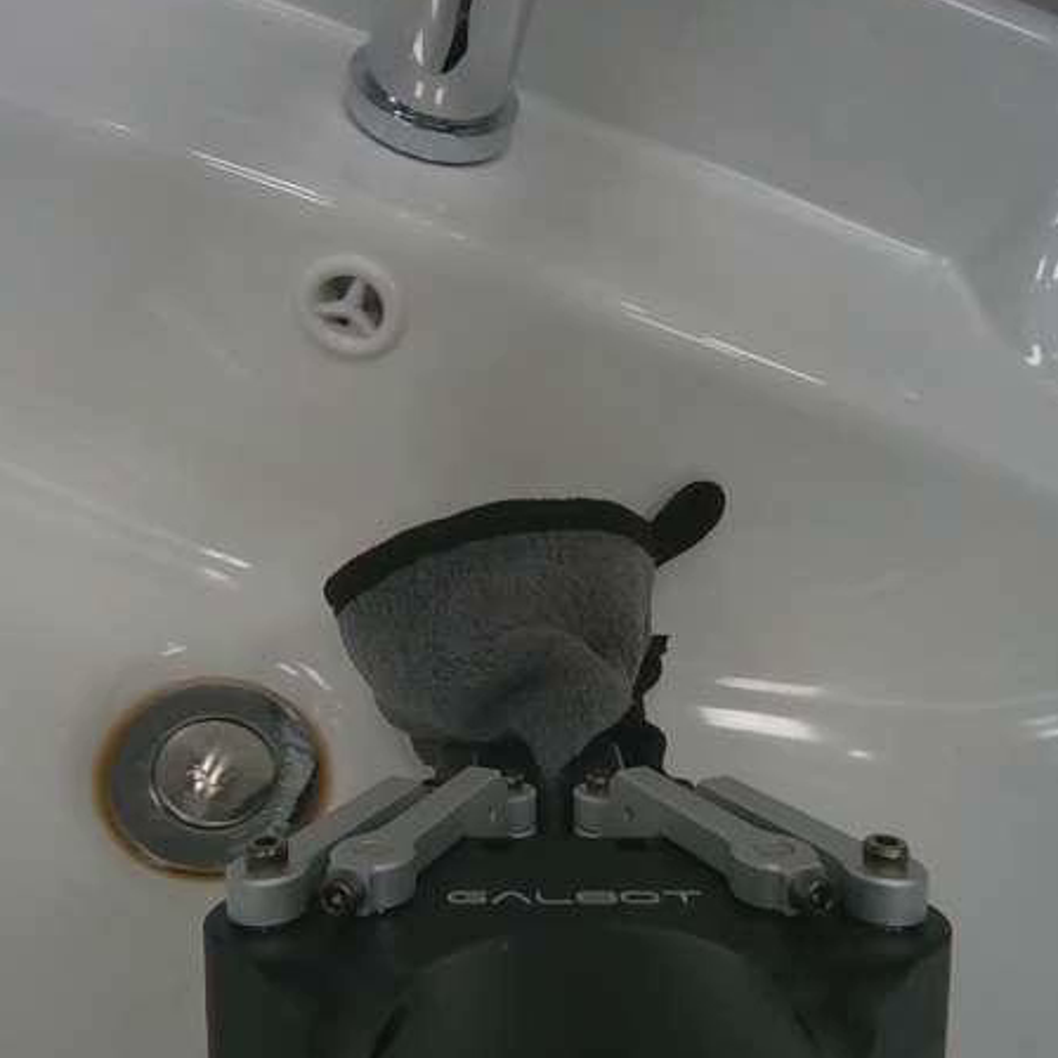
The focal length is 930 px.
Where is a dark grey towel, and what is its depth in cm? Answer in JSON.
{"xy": [501, 629], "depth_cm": 19.2}
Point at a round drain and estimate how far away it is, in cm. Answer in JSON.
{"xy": [209, 771], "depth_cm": 25.5}
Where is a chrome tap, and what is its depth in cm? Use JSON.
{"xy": [445, 57], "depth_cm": 23.9}
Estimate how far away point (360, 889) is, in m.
0.12
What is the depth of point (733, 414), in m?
0.25
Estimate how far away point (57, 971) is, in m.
0.22
